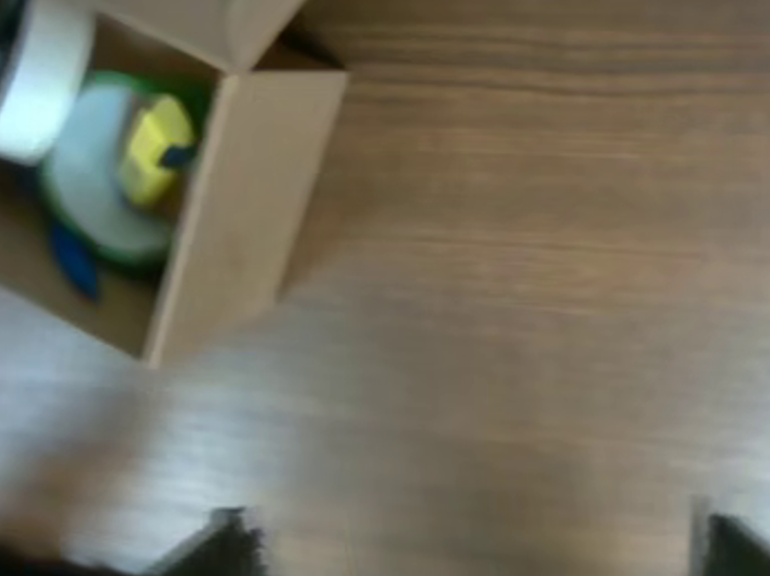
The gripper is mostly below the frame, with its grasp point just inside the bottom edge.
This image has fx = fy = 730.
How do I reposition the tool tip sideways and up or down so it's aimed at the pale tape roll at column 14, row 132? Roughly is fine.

left by 0.20 meters and up by 0.00 meters

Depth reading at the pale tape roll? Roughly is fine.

approximately 0.31 meters

